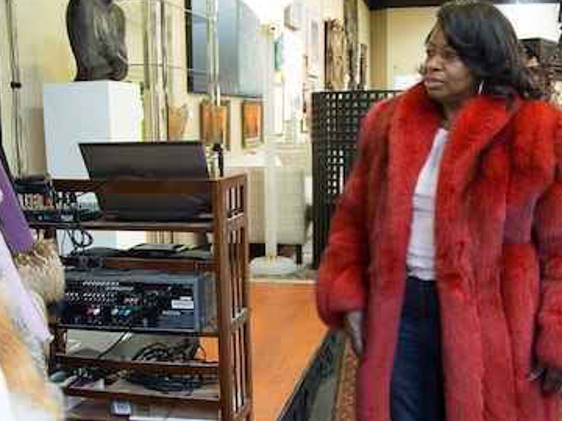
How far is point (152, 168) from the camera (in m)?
2.03
